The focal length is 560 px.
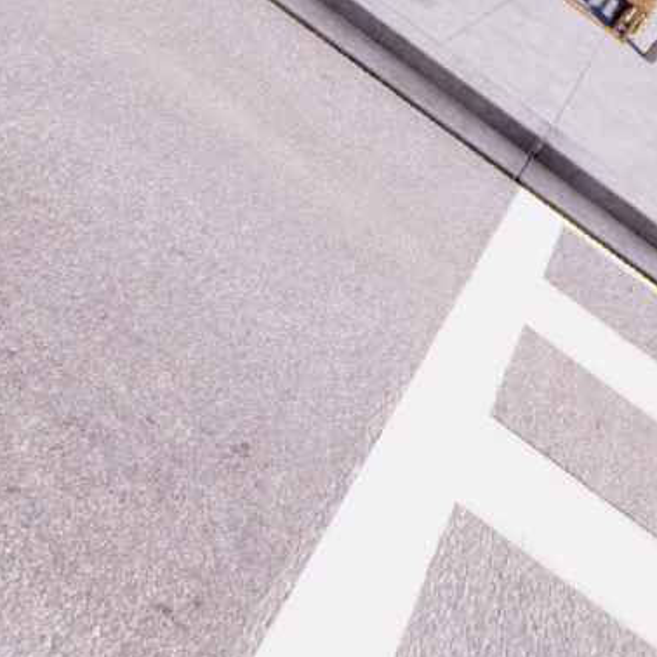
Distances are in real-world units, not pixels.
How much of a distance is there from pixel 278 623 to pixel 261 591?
0.39ft

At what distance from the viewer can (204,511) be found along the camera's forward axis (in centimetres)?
214

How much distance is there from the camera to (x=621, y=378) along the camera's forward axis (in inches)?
138

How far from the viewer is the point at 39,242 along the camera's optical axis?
2.53 metres

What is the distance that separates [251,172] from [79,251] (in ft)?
3.69

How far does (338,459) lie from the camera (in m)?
2.45

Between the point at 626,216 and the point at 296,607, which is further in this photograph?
the point at 626,216

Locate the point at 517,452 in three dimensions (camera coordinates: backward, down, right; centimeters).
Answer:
(-283, 64, 99)

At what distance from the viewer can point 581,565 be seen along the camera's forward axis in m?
2.59

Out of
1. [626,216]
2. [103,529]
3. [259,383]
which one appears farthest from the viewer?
[626,216]

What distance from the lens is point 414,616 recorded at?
219 centimetres

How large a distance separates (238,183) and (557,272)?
2343mm

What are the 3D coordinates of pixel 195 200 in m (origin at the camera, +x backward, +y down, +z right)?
(-3.00, -0.68, -0.69)

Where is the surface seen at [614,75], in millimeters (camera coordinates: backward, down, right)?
(-6401, -3122, 3532)

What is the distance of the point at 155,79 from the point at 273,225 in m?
1.25

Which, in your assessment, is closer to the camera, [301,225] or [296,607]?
[296,607]

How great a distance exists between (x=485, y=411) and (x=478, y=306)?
745 mm

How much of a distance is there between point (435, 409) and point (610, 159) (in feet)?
11.6

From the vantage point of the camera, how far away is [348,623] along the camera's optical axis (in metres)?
2.09

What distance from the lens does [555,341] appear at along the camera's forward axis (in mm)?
3466

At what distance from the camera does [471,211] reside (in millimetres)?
3960

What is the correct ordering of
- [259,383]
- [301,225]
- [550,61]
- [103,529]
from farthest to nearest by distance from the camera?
[550,61], [301,225], [259,383], [103,529]

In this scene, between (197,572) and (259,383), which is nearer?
(197,572)
